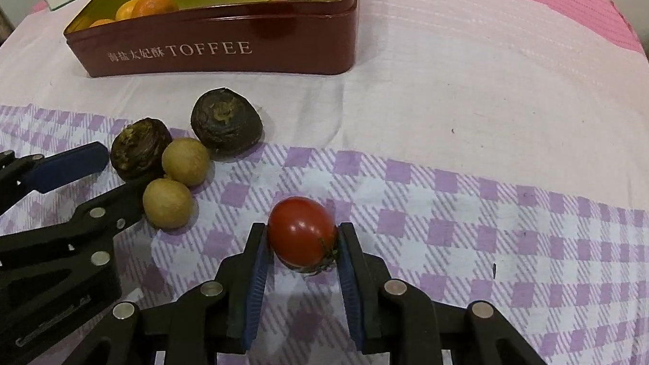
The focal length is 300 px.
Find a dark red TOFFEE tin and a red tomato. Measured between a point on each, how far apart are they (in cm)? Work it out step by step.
Dark red TOFFEE tin: at (217, 53), depth ≈ 17.6 cm
Red tomato: at (301, 231), depth ≈ 10.7 cm
Offset in the image plane ≈ 10.8 cm
Depth offset = 17.6 - 10.7 = 6.9 cm
Straight-line distance = √(offset in the image plane² + depth offset²) = √(10.8² + 6.9²) = 12.8 cm
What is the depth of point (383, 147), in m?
0.15
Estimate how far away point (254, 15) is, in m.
0.15
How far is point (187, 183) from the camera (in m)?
0.14
